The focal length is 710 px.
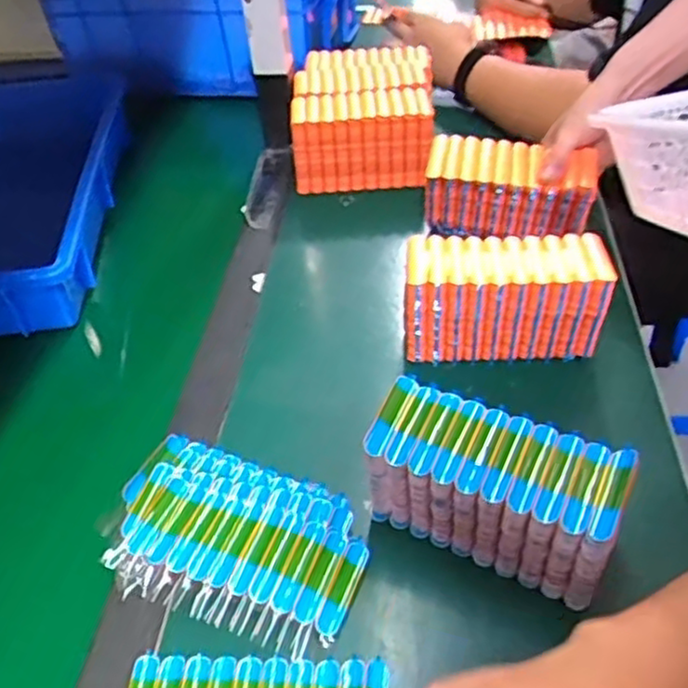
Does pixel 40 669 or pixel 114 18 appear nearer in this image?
pixel 40 669

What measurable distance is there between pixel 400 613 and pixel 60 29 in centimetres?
97.5

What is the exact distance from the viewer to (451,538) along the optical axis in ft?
1.552

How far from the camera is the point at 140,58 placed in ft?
3.331

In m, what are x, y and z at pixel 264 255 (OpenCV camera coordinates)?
(-0.083, -0.093, 0.737)

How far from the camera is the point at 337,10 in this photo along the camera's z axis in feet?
3.566

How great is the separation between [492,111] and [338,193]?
0.275m

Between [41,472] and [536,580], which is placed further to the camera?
[41,472]

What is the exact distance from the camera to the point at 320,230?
79.2cm

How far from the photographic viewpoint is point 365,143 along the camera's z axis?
0.800m

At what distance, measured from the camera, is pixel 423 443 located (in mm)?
439

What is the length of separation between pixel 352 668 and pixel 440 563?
0.304ft

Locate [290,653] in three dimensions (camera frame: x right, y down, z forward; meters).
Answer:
(-0.032, 0.186, 0.425)

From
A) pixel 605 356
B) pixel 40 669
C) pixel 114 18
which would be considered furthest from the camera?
pixel 114 18

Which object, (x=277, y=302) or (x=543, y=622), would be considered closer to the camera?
(x=543, y=622)

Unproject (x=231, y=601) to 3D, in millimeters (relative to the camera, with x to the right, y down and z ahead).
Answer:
(-70, 161, 443)

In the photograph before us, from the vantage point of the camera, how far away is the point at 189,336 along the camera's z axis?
817 millimetres

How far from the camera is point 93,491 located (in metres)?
0.768

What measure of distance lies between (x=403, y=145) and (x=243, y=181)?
24.9 centimetres

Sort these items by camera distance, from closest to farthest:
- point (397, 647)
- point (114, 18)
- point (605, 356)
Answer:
point (397, 647), point (605, 356), point (114, 18)

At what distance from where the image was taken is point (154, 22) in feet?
3.232

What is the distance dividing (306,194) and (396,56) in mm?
225

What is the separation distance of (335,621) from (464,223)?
431mm
